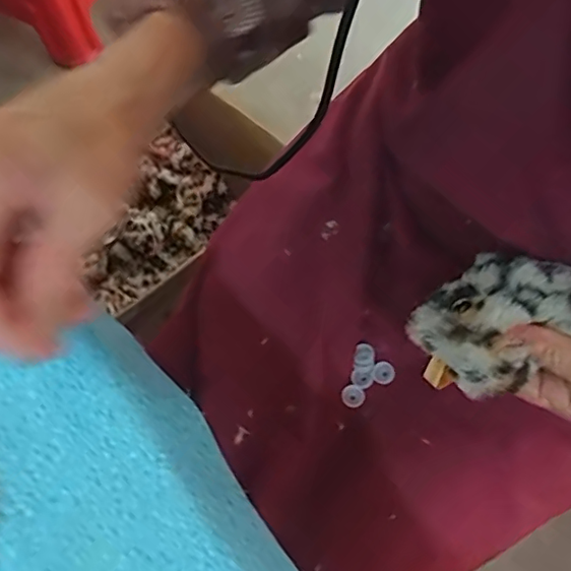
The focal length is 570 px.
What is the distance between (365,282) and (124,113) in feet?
0.812

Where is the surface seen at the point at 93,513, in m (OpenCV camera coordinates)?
(-0.082, 0.097, 0.245)

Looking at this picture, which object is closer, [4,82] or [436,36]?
[436,36]

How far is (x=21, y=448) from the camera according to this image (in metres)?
0.255

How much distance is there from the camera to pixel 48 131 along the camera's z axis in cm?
21.1

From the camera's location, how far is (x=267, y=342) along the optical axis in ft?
1.409

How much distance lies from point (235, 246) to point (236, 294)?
0.039m

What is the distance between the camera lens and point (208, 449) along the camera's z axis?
10.90 inches

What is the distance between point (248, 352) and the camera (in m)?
0.429

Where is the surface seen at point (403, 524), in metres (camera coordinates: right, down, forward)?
(0.076, 0.153, 0.367)

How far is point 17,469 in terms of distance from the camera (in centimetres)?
25.1

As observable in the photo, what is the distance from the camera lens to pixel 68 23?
1.271 metres

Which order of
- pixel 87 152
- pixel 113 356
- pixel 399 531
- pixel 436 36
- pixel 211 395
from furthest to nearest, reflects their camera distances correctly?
pixel 211 395 > pixel 399 531 > pixel 436 36 > pixel 113 356 > pixel 87 152

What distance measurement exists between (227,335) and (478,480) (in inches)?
7.83

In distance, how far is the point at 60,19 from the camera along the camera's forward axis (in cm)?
126.0

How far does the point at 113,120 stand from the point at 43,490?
160mm

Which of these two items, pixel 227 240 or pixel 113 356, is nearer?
pixel 113 356

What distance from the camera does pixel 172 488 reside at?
249 mm

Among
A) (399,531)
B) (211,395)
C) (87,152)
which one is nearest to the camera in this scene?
(87,152)

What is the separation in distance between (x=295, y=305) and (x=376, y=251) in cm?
7.3

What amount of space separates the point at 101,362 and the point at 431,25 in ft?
0.853

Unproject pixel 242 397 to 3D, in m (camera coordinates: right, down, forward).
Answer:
(-0.032, 0.082, 0.420)

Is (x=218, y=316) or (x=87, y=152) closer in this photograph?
(x=87, y=152)
